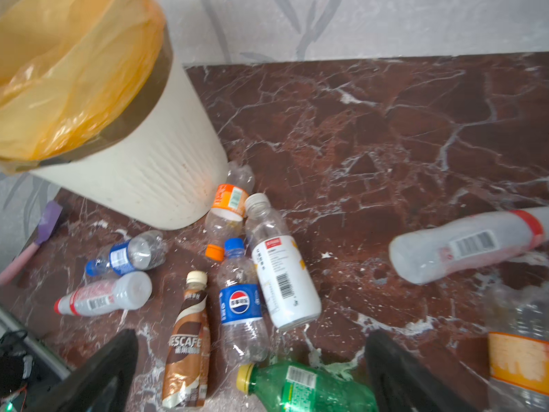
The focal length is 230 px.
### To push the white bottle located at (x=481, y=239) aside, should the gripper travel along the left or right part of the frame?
right

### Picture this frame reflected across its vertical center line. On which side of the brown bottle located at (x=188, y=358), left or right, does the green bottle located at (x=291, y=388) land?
left

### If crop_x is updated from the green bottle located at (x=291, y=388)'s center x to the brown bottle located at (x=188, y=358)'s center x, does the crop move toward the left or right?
left

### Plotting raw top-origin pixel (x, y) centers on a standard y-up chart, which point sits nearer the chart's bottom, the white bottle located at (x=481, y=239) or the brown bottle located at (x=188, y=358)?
the white bottle

